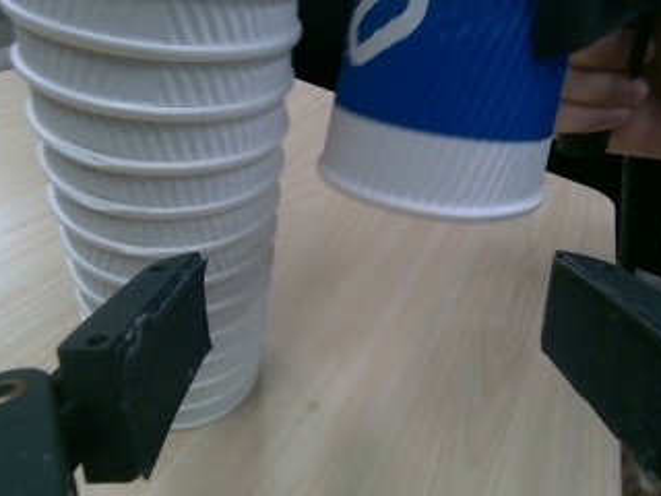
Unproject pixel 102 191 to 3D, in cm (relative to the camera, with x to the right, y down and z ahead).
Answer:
(-6.4, -1.6, 12.5)

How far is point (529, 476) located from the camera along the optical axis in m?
0.215

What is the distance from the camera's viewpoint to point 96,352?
0.062m

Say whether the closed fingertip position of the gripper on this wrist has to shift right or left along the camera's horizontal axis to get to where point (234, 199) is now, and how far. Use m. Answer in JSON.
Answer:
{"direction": "left", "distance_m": 0.040}

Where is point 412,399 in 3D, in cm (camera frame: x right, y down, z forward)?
(4.3, 8.1, 23.8)

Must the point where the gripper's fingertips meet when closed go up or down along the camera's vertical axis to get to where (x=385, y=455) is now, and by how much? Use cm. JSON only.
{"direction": "down", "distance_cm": 9.1}

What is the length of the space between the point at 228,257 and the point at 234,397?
0.294ft

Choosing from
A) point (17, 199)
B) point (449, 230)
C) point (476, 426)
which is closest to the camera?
point (476, 426)

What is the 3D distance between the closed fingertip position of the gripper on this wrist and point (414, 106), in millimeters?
50

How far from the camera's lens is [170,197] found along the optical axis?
0.127 meters

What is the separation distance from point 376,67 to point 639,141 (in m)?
0.185

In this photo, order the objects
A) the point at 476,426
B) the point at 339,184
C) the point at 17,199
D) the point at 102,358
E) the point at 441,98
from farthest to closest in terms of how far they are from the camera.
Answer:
the point at 17,199 > the point at 476,426 > the point at 339,184 > the point at 441,98 > the point at 102,358

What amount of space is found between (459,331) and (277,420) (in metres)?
0.129

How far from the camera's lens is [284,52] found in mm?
129

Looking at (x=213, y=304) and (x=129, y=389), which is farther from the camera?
(x=213, y=304)

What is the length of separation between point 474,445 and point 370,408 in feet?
0.178

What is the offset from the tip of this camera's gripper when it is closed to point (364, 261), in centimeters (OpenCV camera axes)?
(1.4, 0.2, 20.5)

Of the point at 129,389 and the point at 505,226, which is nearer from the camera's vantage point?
the point at 129,389

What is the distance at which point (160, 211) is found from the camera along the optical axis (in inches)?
5.04

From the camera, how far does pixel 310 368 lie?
242 millimetres

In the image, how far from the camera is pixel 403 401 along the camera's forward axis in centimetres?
23.6

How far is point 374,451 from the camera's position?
21.2cm

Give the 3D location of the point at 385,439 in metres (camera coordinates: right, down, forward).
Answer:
(0.027, 0.093, 0.218)

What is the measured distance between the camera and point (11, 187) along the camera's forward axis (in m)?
0.314

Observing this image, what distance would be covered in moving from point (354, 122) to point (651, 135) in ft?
0.617

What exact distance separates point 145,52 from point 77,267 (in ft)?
0.284

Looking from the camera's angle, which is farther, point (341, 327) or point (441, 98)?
point (341, 327)
